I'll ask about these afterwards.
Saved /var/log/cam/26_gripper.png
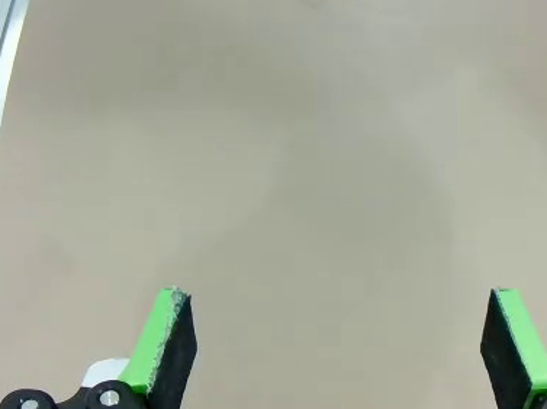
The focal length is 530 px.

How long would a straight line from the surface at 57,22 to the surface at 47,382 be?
11.6 inches.

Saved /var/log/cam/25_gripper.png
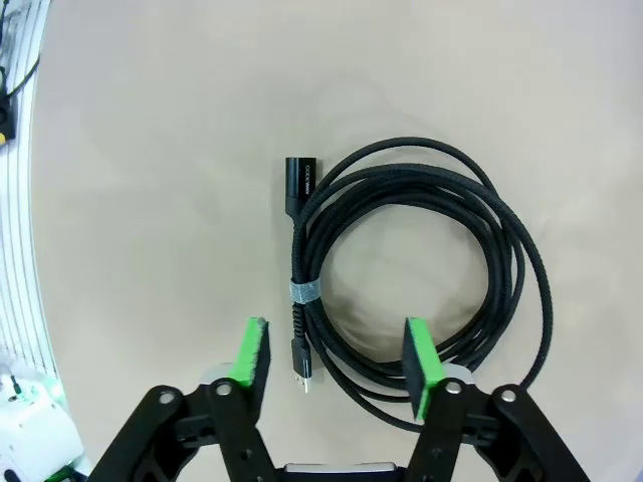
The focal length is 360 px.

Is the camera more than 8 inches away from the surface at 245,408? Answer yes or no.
No.

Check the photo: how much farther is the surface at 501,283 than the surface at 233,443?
4.0 inches.

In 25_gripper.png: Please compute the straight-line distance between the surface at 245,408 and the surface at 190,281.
5.6 inches.

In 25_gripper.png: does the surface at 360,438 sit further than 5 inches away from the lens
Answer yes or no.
Yes.

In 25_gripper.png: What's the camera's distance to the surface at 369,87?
7.1 inches.

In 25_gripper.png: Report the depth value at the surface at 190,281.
8.6 inches.

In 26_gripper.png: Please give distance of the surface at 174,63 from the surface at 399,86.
7.5 inches.

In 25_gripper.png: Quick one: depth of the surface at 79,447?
17.9 inches.

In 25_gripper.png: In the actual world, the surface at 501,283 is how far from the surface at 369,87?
5.0 inches.

